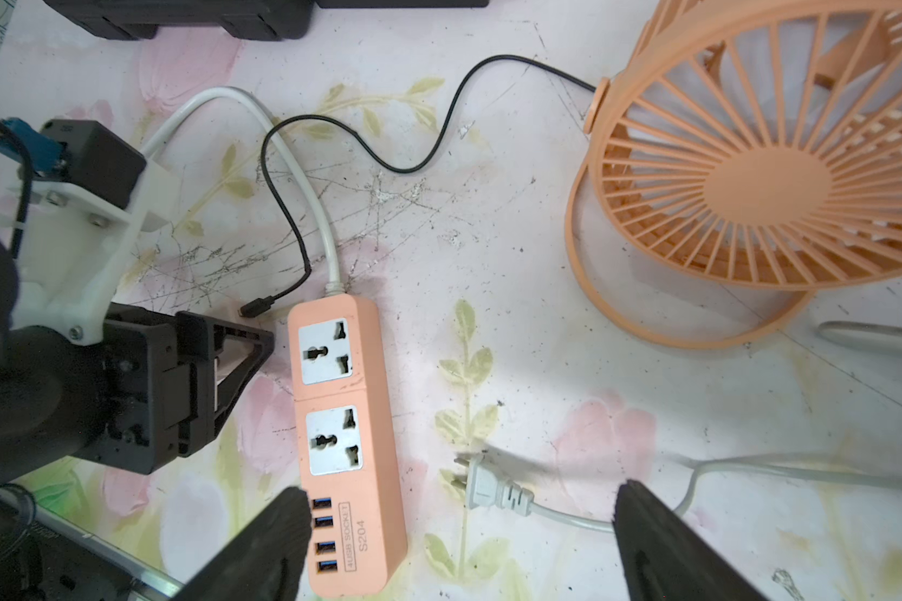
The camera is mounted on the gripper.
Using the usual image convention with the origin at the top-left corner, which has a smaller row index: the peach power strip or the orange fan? the orange fan
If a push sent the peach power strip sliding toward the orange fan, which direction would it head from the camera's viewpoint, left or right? right
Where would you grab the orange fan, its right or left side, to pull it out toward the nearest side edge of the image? right
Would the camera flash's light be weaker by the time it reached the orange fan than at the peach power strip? no
